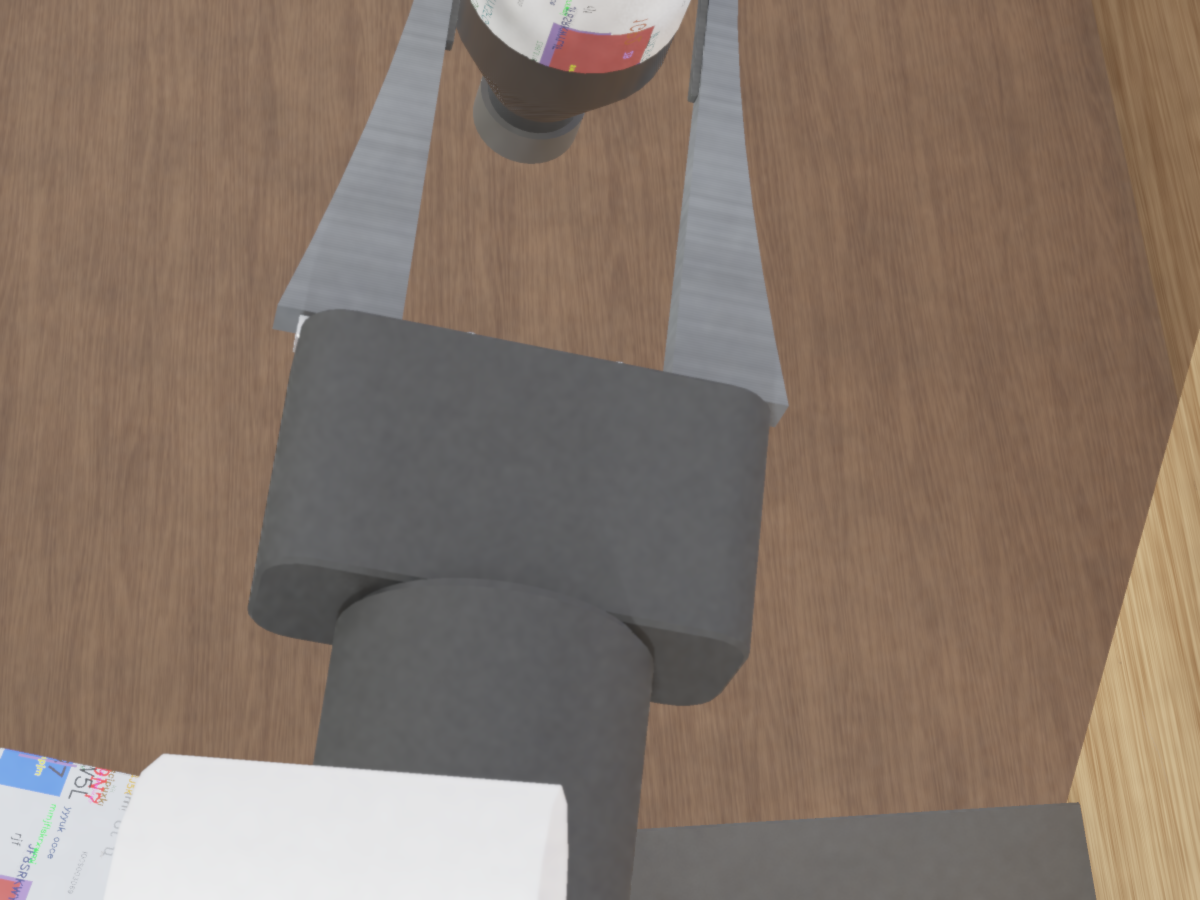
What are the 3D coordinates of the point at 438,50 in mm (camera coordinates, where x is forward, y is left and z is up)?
(618, 39, 96)

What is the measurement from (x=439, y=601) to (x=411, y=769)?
3.6 centimetres

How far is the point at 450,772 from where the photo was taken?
51.2 centimetres

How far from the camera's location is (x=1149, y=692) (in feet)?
2.532

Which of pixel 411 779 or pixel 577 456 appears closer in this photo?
pixel 411 779

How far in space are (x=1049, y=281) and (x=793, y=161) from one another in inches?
8.46

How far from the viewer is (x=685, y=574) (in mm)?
553

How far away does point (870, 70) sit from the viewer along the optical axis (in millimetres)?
1986

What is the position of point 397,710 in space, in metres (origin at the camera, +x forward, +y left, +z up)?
(0.522, 0.041, -0.053)

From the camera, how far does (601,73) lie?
650 mm

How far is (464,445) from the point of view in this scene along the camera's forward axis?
1.819ft

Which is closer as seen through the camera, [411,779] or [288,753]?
[411,779]

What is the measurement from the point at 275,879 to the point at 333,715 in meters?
0.178

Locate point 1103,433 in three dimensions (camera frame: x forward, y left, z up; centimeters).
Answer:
(179.6, -35.0, 1.1)

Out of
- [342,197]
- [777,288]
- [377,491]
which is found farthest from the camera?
[777,288]

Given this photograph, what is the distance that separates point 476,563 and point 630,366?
0.060 meters

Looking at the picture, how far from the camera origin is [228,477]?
179.6cm

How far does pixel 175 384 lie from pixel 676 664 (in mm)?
1318

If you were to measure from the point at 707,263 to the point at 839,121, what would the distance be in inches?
54.14

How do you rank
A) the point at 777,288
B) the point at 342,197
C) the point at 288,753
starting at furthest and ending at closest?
1. the point at 777,288
2. the point at 288,753
3. the point at 342,197

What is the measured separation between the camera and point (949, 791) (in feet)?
5.407

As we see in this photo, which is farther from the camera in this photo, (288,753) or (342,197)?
(288,753)

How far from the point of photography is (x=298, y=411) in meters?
0.554
